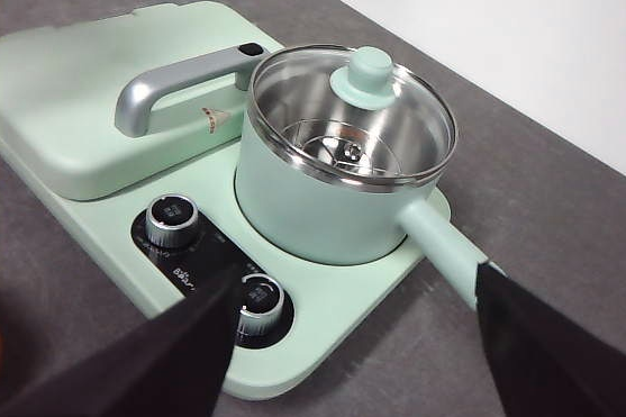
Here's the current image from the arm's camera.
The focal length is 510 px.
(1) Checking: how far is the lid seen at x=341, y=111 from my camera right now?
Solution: 373 millimeters
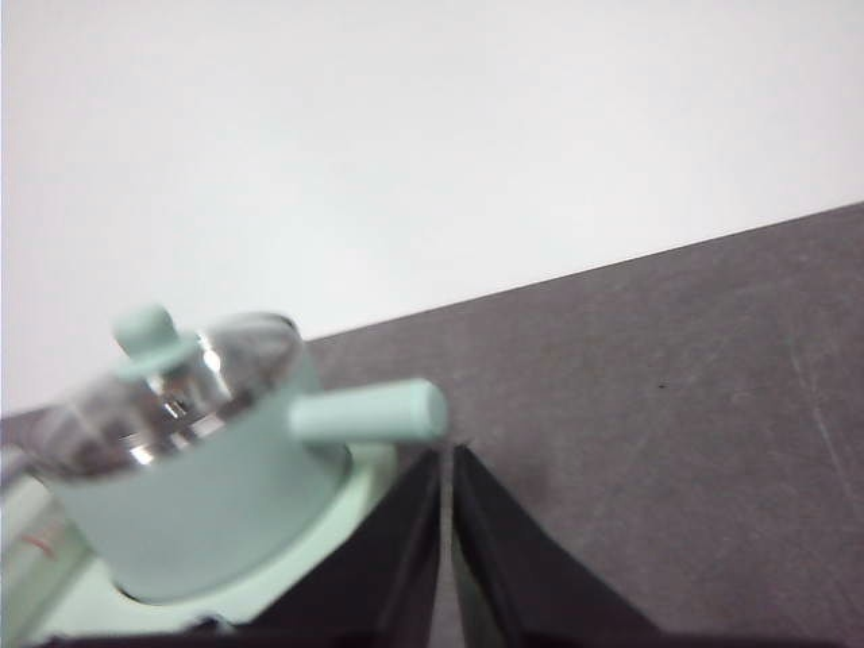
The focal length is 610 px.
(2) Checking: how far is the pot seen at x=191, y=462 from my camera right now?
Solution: 301 millimeters
